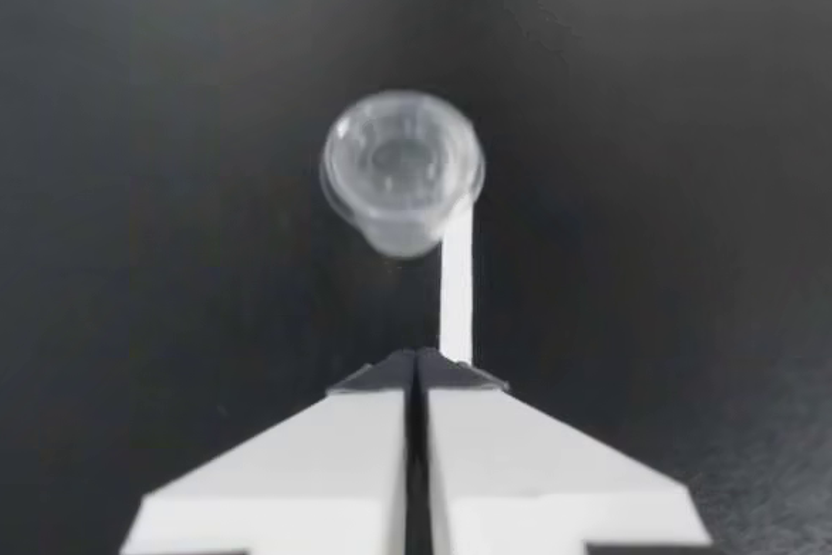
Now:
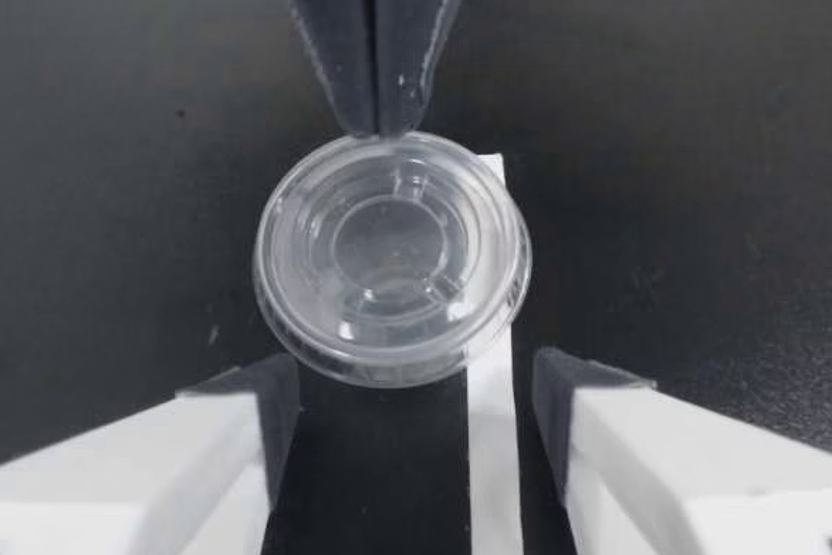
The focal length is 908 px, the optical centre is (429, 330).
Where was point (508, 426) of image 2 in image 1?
[466, 281]
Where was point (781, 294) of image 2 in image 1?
[634, 216]
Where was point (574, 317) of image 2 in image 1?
[509, 222]
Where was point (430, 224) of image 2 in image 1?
[427, 152]
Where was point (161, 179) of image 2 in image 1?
[256, 130]
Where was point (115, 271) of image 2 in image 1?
[227, 182]
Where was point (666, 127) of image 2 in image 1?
[573, 117]
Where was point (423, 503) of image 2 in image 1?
[412, 319]
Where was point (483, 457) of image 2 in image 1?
[449, 297]
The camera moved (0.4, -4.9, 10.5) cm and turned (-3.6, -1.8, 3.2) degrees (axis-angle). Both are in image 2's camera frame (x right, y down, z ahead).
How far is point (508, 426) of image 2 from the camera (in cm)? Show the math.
Match in image 1: (466, 281)
Lens distortion: small
With the camera's turn undone = (466, 281) rotated by (3.6, 1.8, -3.2) degrees = (490, 221)
Disparity in y = 221 - 426 = -205 px
Pixels from centre = 221 - 330 = -109 px
Depth = (focal length × move down - pixels from centre × move ahead) / disparity = (908 × (-4.9) - (-109) × 10.5) / (-205) = (-4449.2 - (-1144.5)) / (-205) = -3304.7 / (-205) = 16.1 cm
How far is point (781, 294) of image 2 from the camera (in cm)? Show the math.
Match in image 1: (634, 216)
Lens distortion: small
With the camera's turn undone = (634, 216) rotated by (3.6, 1.8, -3.2) degrees = (658, 144)
Disparity in y = 144 - 294 = -150 px
Pixels from centre = 144 - 330 = -186 px
Depth = (focal length × move down - pixels from centre × move ahead) / disparity = (908 × (-4.9) - (-186) × 10.5) / (-150) = (-4449.2 - (-1953)) / (-150) = -2496.2 / (-150) = 16.6 cm
